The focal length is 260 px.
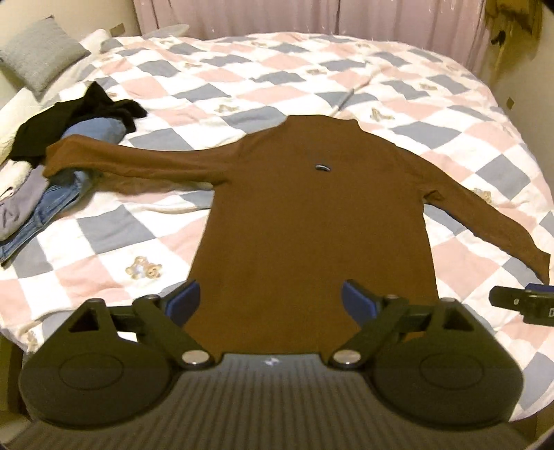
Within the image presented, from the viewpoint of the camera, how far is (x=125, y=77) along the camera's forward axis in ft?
2.523

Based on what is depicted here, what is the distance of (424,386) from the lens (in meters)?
0.043

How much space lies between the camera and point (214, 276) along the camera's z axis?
0.405m

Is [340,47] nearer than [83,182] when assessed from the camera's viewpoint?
No

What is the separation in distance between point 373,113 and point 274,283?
21.77 inches

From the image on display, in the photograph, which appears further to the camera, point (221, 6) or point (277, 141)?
point (221, 6)

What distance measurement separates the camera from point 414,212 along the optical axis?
45.6 centimetres

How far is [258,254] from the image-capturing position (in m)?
0.424

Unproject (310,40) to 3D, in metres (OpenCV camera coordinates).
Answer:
(0.163, -0.806, 0.936)

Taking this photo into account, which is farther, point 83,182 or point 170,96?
point 170,96

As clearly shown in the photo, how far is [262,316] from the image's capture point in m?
0.365

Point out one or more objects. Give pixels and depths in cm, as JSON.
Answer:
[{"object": "quilt", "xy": [242, 87], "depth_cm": 74.7}]

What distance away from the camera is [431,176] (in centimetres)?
50.6

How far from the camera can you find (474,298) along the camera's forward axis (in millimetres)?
356

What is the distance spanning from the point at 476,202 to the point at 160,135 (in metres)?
0.820

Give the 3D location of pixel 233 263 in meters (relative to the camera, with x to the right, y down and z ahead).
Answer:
(-0.066, 0.071, 0.416)

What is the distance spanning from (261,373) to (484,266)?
0.547 metres

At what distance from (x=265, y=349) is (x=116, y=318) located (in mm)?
303
